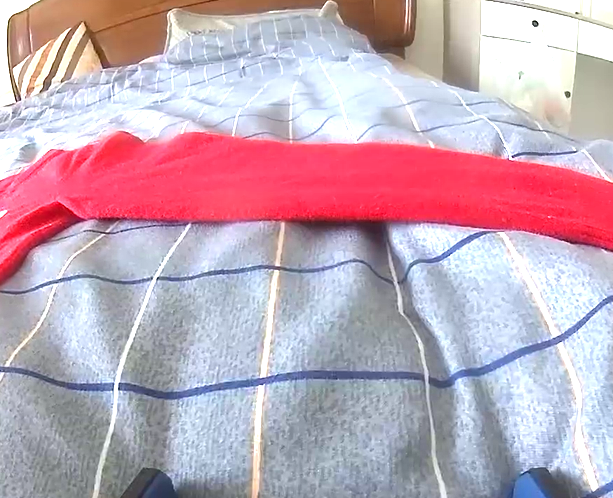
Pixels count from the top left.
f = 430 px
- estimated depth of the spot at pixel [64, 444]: 99 mm
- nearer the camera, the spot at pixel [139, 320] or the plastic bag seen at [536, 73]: the spot at pixel [139, 320]
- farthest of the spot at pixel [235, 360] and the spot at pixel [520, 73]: the spot at pixel [520, 73]
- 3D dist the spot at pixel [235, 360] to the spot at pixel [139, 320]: 44 mm
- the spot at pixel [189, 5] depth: 1528 mm
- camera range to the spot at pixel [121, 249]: 193 mm
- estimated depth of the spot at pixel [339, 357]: 123 mm
